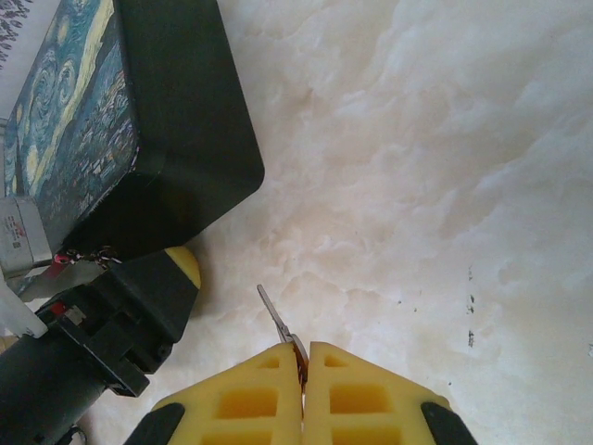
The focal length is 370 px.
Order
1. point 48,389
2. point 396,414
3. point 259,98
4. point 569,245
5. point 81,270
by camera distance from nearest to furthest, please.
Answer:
point 396,414 → point 569,245 → point 48,389 → point 259,98 → point 81,270

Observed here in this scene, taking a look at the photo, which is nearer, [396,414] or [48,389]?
[396,414]

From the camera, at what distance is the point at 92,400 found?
20.2 centimetres

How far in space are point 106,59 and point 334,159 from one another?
13.7cm

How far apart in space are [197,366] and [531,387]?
21.2 cm

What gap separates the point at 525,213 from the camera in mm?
139

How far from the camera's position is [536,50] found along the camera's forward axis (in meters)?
0.141

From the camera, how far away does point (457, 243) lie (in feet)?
0.508

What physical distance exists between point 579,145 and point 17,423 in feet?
0.876

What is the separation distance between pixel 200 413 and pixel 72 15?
28.1cm

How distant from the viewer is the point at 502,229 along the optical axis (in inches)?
5.67

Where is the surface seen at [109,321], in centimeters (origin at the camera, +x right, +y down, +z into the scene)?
(-10.3, 5.2, 19.9)

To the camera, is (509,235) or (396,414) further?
(509,235)

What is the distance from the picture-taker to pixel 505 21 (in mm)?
148

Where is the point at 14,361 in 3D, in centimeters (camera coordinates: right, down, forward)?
(-14.3, 6.8, 18.3)

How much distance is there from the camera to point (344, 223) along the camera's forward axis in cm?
19.3

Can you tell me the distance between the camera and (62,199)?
23.0 centimetres
